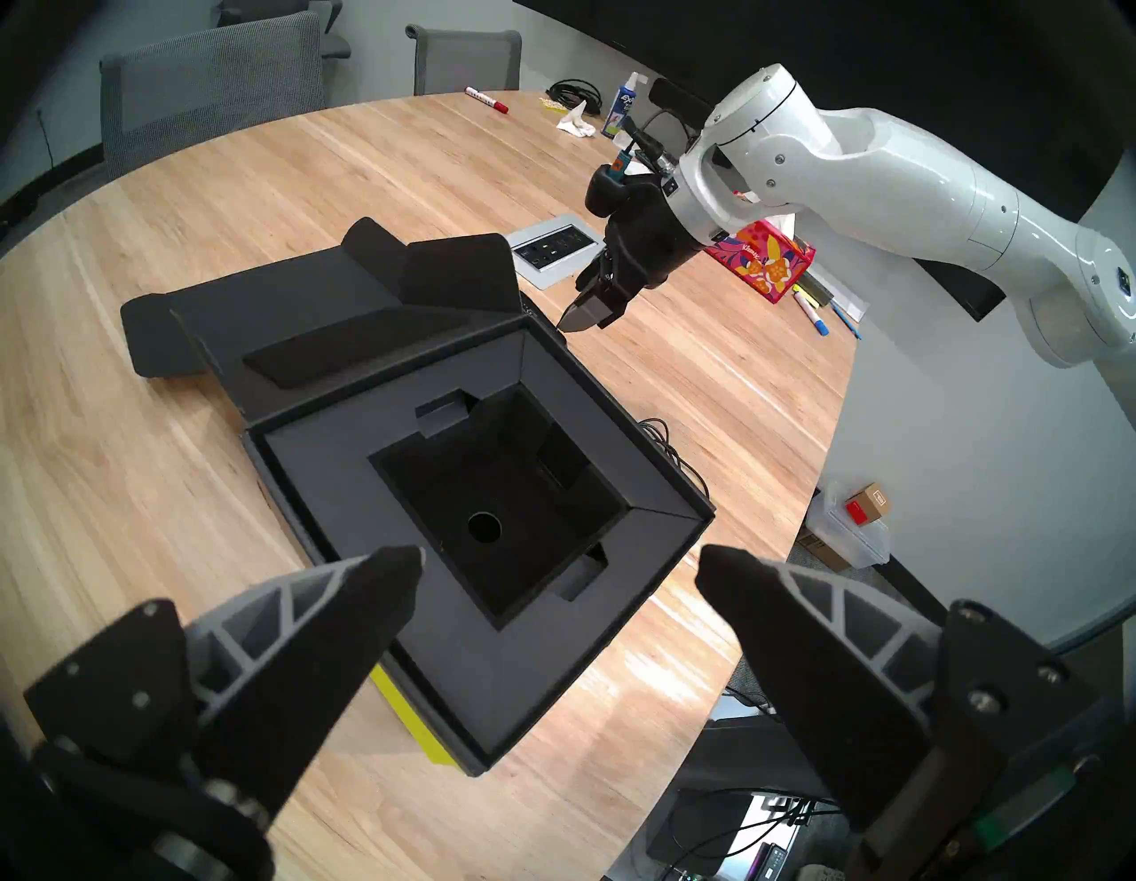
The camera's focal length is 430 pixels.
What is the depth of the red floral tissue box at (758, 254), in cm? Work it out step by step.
Physical size ≈ 12.0 cm
Edges: (741, 277), (778, 229)
Size in the image = √((778 - 741)² + (277 - 229)²) = 61 px
Distance = focal length × physical size / size in the image = 430 × 12.0 / 61 = 84.6 cm
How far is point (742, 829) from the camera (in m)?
0.650
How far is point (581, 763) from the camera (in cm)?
31.7
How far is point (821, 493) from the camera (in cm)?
159.1
